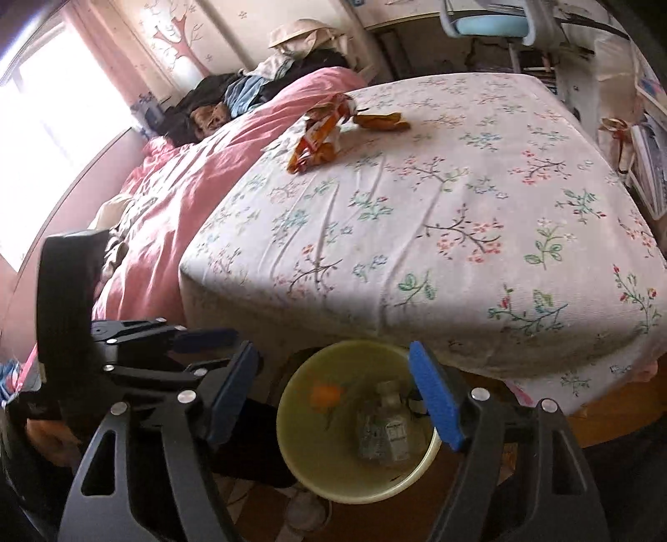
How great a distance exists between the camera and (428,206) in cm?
17.7

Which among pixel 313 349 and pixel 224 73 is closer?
pixel 313 349

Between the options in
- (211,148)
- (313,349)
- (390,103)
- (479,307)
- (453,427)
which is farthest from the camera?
(211,148)

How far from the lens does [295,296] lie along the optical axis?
0.20 metres

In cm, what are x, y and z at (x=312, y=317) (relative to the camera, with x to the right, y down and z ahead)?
(-1.8, 3.2, 21.7)

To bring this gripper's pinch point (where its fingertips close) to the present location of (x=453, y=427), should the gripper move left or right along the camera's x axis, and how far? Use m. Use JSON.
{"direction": "right", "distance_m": 0.036}

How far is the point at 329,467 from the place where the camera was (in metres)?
0.31

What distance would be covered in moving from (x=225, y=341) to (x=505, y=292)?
20.9 centimetres

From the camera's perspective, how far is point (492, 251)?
131 millimetres

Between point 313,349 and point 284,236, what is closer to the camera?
point 284,236

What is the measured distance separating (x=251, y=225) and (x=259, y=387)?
0.36 meters

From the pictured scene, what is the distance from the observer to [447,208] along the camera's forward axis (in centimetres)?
16.8

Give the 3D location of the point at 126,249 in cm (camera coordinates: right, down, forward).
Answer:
(-44.7, -6.7, 41.8)

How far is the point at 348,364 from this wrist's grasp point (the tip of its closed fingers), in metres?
0.27

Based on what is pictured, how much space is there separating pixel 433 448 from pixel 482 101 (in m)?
0.44

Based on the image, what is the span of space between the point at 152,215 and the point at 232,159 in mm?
225

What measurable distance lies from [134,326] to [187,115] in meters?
1.43

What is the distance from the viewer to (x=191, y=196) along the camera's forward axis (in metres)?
0.39

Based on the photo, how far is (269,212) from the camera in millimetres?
276

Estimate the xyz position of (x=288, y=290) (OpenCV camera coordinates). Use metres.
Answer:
(-0.035, 0.008, 0.200)

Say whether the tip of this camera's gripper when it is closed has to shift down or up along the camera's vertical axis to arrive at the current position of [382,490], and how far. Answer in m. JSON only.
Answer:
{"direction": "down", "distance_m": 0.206}

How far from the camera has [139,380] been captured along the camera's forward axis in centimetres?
10.5

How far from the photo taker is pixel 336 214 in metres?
0.22

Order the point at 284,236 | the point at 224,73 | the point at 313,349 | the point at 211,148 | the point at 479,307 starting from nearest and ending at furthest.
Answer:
the point at 479,307
the point at 284,236
the point at 313,349
the point at 211,148
the point at 224,73

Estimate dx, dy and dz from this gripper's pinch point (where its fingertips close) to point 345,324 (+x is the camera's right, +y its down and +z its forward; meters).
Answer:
(0.008, -0.002, 0.073)

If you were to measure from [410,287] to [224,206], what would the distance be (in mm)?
315

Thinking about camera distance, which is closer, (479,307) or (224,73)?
(479,307)
